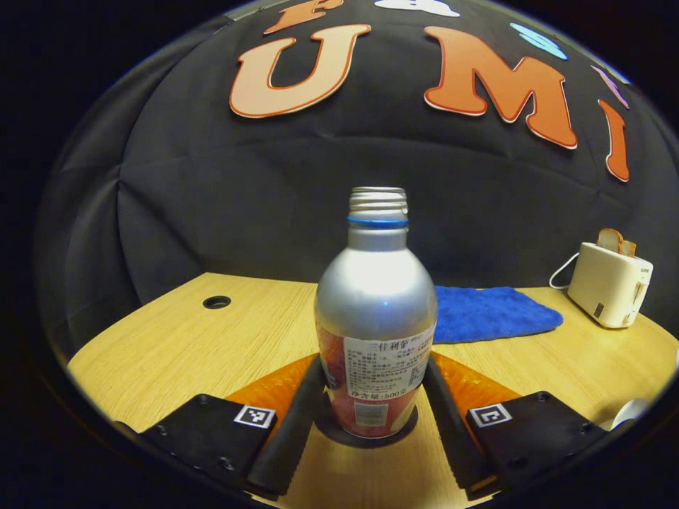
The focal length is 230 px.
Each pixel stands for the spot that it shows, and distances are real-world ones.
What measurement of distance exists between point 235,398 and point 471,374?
12.0 cm

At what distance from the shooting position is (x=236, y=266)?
0.464m

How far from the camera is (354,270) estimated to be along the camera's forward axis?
0.297 feet

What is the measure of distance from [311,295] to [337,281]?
1.082 feet

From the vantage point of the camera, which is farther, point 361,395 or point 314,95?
point 314,95

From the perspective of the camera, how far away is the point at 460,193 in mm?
334

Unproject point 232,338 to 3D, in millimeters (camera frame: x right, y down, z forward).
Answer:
(-150, 127, 265)

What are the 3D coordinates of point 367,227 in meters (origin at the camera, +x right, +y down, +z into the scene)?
(0.011, -0.012, 0.089)

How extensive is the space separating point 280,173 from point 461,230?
0.342 meters

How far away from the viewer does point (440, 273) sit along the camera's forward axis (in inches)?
15.74

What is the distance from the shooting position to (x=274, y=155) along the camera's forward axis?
1.173 feet

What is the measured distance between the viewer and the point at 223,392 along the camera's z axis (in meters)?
0.168

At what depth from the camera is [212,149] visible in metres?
0.363

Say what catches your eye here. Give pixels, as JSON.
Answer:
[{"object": "water bottle", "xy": [376, 311]}, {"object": "dark round coaster", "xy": [371, 441]}]

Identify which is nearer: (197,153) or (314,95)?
(314,95)

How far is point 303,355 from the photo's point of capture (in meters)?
0.244

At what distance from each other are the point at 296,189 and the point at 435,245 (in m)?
0.272

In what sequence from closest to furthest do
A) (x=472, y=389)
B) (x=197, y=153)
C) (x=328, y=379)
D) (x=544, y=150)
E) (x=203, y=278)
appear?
1. (x=472, y=389)
2. (x=328, y=379)
3. (x=544, y=150)
4. (x=197, y=153)
5. (x=203, y=278)
